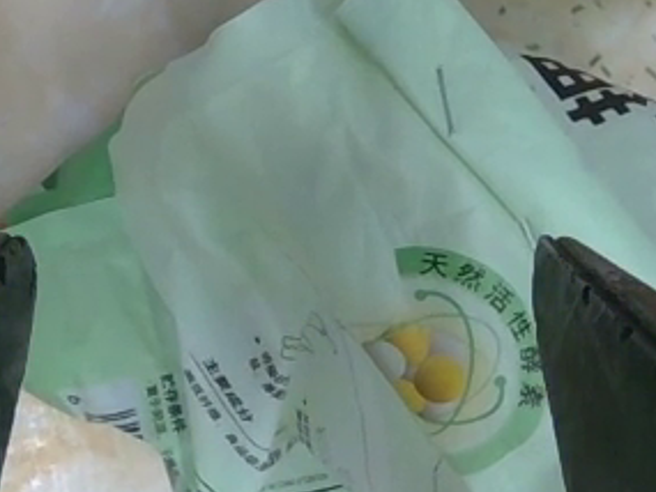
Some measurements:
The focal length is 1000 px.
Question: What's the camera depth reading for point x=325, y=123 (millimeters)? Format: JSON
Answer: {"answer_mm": 192}

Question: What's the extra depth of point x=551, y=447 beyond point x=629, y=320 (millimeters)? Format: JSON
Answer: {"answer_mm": 81}

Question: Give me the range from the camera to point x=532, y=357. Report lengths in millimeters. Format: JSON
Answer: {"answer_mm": 188}

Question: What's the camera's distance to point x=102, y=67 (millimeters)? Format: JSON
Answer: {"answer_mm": 335}

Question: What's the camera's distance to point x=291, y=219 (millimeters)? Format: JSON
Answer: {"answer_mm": 204}

